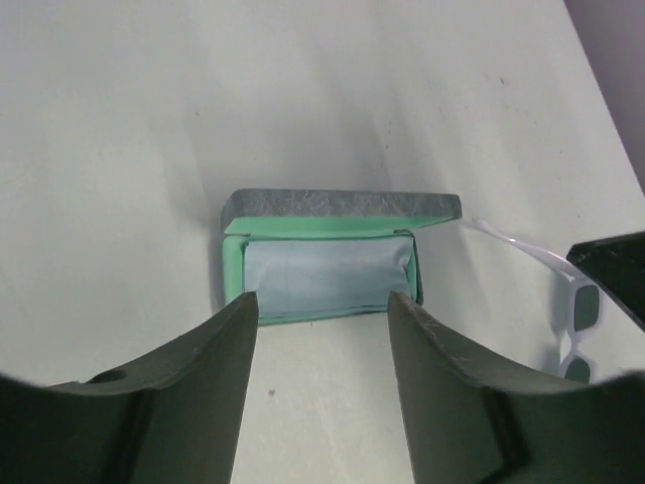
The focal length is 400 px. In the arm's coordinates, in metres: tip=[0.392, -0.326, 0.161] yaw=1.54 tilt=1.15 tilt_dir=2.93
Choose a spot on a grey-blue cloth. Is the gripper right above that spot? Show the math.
Grey-blue cloth: at (307, 279)
Spot straight below the gripper: (247, 315)
Error right in the picture ≈ 0.045 m
Error up in the picture ≈ 0.028 m
Picture right, in the arm's axes = (cos(yaw), sin(yaw)) = (cos(1.54), sin(1.54)) = (0.031, 1.000)
Picture up, in the arm's axes = (-sin(yaw), cos(yaw)) = (-1.000, 0.031)
Move = error right · picture right + error up · picture up = 0.045 · (0.031, 1.000) + 0.028 · (-1.000, 0.031) = (-0.027, 0.046) m
New position = tip + move = (0.392, -0.326) + (-0.027, 0.046) = (0.365, -0.280) m
Length of the move = √((-0.027)² + 0.046²) = 0.053 m
Lined up (within 0.02 m)? 0.053 ≥ 0.02, so no
